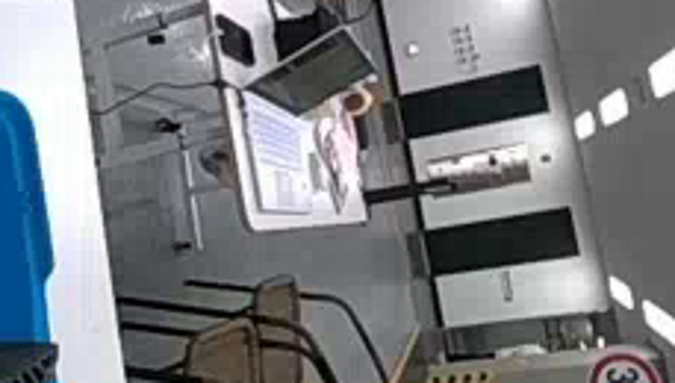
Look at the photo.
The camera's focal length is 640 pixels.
Pixel 310,246 lies at roughly 430 cm from the camera.
A straight line from pixel 644,187 to pixel 319,248 would be 375 cm long.
The distance from the camera to pixel 644,187 is 653 cm.
